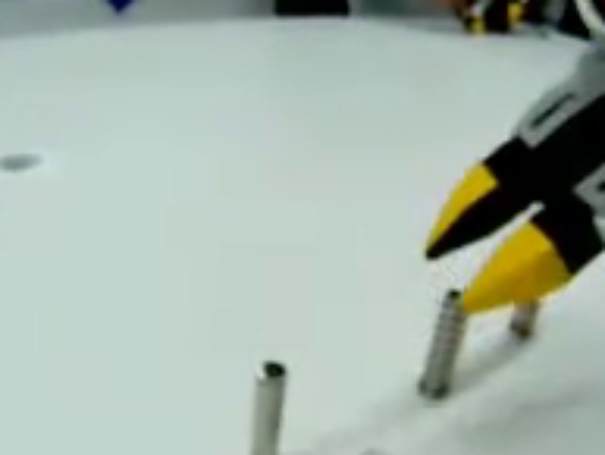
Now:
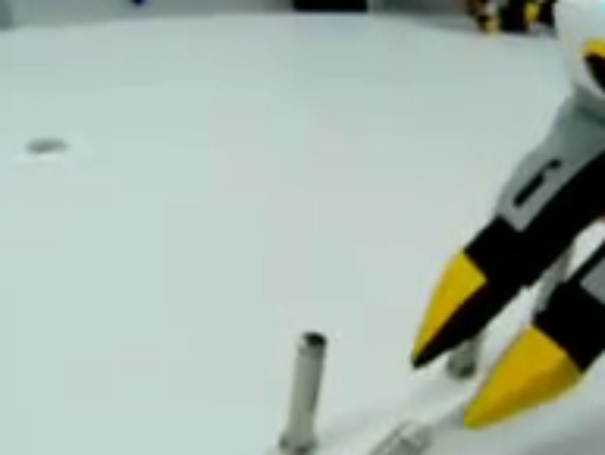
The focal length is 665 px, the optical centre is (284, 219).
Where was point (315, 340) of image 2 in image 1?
[275, 370]
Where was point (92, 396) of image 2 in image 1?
[57, 422]
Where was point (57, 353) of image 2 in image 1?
[23, 377]
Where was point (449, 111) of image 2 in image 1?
[429, 115]
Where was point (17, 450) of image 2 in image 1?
out of view
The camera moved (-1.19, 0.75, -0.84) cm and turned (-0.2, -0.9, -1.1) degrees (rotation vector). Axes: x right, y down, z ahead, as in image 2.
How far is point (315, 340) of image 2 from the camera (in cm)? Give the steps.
In image 1: (275, 370)
Lens distortion: small
Without the rotation = (275, 370) rotated by (0.2, 0.9, 1.1) degrees = (283, 367)
Parallax in x = 283 - 315 = -32 px
Pixels from centre = 283 - 284 = -1 px
Depth = (focal length * move right - pixels from centre * move ahead) / parallax = (665 * (-1.19) - (-1) * (-0.84)) / (-32) = (-791.35 - 0.84) / (-32) = -792.19 / (-32) = 24.8 cm
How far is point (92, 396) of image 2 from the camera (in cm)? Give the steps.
In image 1: (57, 422)
Lens distortion: too large to triangulate
Depth by eye ~ 29.1 cm
